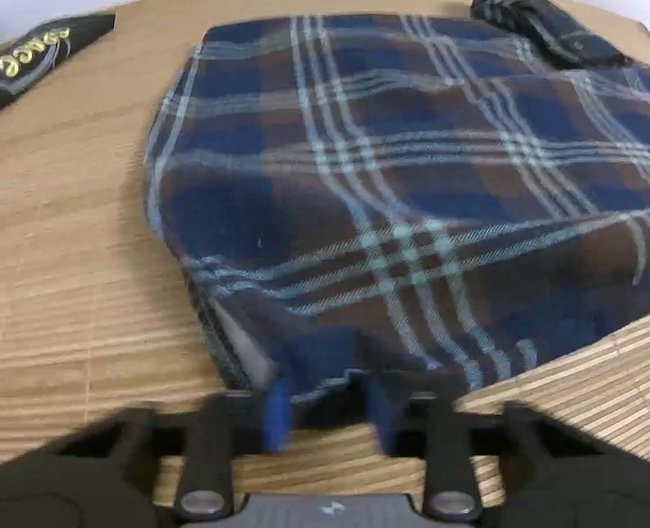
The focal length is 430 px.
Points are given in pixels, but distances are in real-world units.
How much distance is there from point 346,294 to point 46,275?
0.565 feet

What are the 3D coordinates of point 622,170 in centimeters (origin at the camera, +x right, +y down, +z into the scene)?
(22.1, -7.1, 26.0)

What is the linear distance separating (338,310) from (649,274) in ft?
0.571

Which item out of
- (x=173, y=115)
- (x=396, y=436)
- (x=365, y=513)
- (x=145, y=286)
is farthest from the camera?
(x=173, y=115)

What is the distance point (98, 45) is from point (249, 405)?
55.6cm

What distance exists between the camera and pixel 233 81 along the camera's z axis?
0.334 m

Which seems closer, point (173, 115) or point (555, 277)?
point (555, 277)

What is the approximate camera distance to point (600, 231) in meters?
0.181

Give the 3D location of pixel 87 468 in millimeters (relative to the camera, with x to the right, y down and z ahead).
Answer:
(-43, 36, 62)

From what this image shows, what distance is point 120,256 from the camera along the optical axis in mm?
220

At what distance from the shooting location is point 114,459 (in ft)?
0.220

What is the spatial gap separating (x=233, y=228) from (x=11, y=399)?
0.144 m

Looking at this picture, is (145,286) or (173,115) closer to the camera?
(145,286)

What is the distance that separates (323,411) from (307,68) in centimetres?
29.4

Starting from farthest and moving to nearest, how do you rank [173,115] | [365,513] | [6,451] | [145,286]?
[173,115] → [145,286] → [6,451] → [365,513]

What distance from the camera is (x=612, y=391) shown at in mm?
167

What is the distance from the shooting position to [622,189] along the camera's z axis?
246mm

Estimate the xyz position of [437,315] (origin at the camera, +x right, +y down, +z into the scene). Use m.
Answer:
(0.049, 0.023, 0.183)

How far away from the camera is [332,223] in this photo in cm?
19.7

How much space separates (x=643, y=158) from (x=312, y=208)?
28.1 centimetres

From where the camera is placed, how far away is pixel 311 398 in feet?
0.457

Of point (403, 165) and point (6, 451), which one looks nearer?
point (6, 451)

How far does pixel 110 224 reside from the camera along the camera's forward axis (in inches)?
9.29
